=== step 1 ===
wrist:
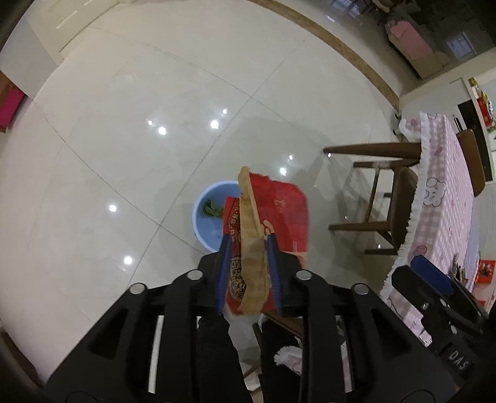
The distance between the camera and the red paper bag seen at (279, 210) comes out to 153mm.
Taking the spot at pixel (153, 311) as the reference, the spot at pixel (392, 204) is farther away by 553mm.
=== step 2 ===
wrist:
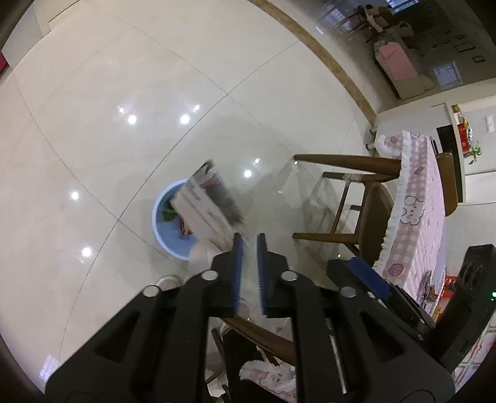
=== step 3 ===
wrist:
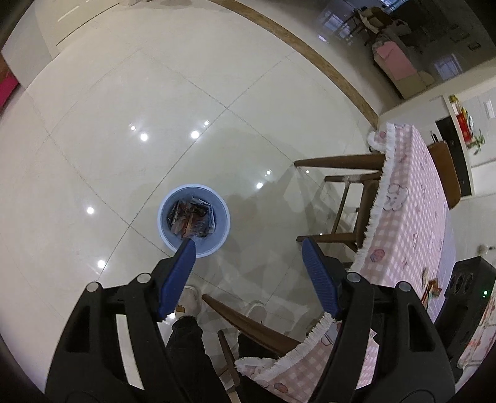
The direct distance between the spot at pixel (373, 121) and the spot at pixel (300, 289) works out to 1689mm.
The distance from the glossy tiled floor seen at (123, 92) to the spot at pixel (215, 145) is 636mm.
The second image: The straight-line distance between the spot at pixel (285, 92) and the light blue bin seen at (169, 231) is 1007mm.
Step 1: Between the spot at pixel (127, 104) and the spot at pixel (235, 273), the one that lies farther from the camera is the spot at pixel (127, 104).
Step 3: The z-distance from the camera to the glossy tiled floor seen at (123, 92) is 794mm.
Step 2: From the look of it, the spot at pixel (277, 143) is 997mm from the camera.
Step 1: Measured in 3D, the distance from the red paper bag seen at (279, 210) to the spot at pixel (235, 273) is 60mm.
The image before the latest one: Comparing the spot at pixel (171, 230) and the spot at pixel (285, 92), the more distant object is the spot at pixel (285, 92).
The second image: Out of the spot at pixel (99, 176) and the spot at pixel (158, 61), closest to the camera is the spot at pixel (99, 176).
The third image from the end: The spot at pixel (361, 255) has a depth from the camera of 1025mm.
